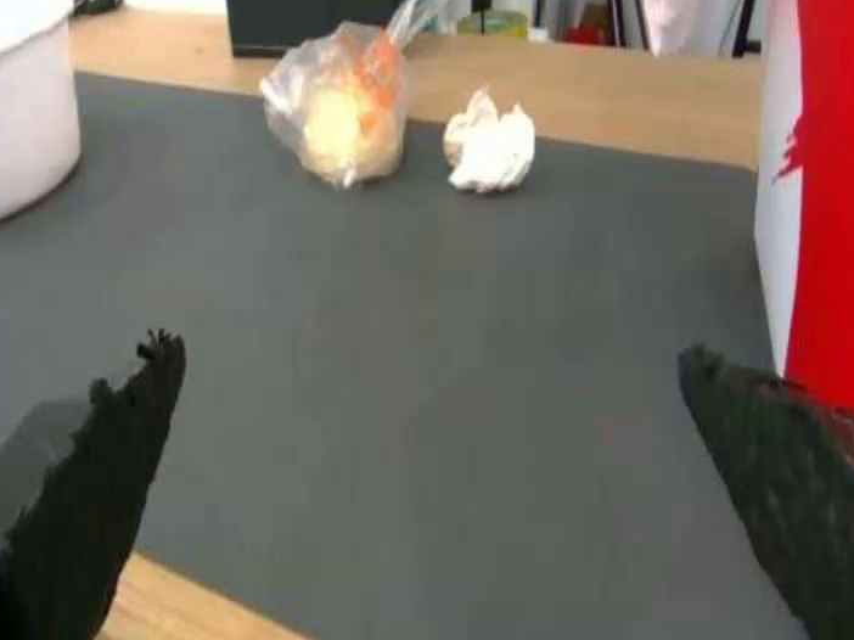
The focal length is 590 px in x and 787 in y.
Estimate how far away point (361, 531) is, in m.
0.25
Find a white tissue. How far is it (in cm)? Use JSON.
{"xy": [487, 146], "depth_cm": 42.7}
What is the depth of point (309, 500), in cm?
25.7
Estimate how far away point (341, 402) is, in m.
0.30
